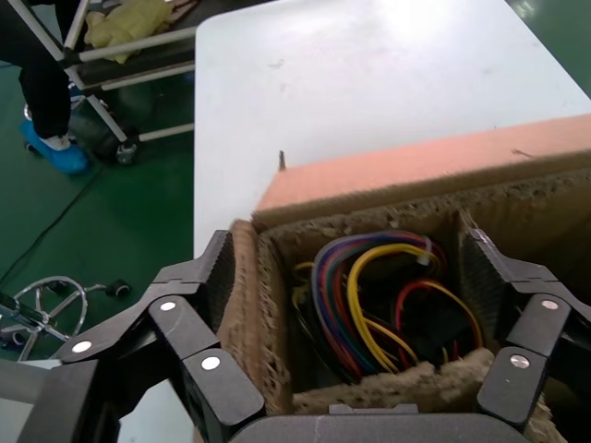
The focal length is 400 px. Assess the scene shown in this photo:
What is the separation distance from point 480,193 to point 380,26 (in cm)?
64.1

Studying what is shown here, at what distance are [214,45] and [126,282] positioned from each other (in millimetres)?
972

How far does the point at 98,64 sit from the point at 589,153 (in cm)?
159.8

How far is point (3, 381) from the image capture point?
0.645 m

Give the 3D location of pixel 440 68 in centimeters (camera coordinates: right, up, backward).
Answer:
(23.8, 24.9, -64.4)

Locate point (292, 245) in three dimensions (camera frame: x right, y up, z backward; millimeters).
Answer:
(-1, -13, -215)

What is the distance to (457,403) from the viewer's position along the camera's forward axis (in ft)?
0.536

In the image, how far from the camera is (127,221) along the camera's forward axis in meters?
1.661

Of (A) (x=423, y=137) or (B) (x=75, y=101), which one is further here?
(B) (x=75, y=101)

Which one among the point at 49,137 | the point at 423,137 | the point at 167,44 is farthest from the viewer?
the point at 49,137

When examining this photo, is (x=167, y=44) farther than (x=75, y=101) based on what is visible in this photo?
No

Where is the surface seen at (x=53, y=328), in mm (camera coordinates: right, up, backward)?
(-760, -336, -1300)

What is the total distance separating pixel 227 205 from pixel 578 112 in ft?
1.680

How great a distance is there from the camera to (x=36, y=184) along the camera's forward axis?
1923 millimetres

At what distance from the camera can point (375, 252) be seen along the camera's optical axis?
20.3cm

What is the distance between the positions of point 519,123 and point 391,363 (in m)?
0.501

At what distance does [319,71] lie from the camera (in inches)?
27.82

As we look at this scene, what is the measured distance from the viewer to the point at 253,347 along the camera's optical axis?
0.166m

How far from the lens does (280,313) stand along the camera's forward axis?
0.638 ft

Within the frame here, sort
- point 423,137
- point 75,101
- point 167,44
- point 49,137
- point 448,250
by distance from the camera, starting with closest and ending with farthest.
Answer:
point 448,250 → point 423,137 → point 167,44 → point 49,137 → point 75,101

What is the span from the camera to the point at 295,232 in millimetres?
210

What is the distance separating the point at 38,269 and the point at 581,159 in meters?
1.854

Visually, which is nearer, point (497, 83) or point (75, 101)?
point (497, 83)
